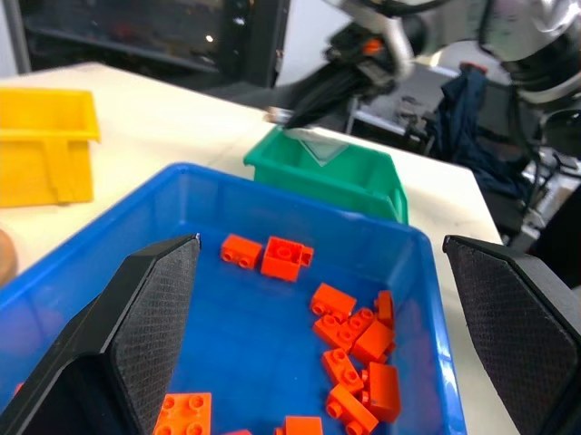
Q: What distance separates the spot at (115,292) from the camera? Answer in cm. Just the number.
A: 6.6
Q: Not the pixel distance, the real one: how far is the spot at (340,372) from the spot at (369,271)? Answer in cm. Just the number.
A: 11.4
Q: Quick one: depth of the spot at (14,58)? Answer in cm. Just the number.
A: 76.0
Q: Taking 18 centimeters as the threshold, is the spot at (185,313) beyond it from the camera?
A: no
